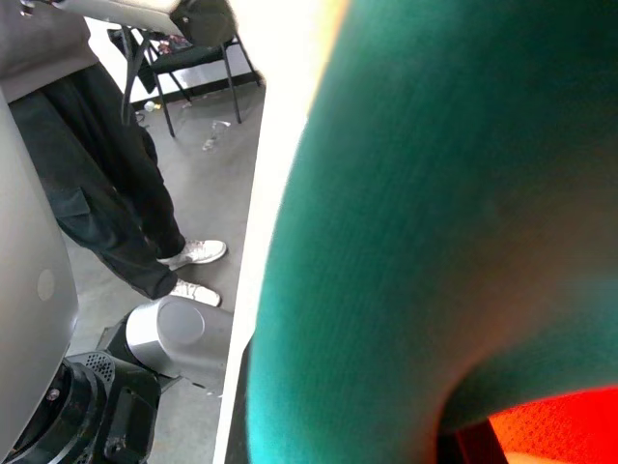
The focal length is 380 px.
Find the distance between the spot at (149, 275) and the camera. 43.1 in
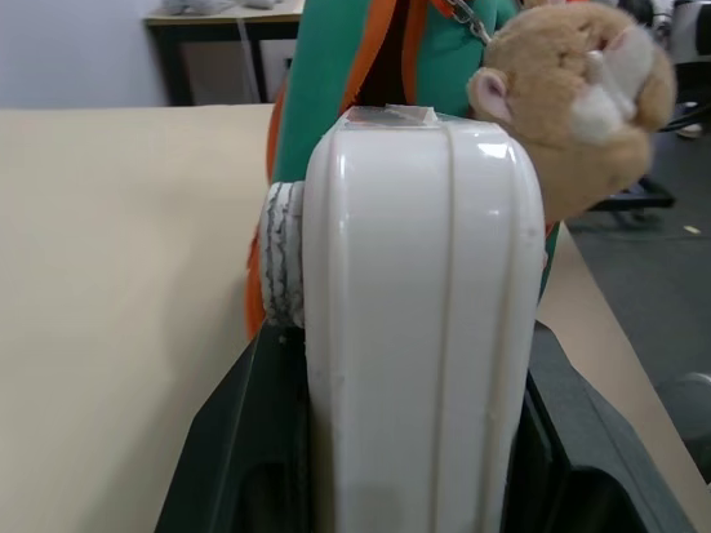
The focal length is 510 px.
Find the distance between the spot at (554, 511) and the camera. 2.2 in
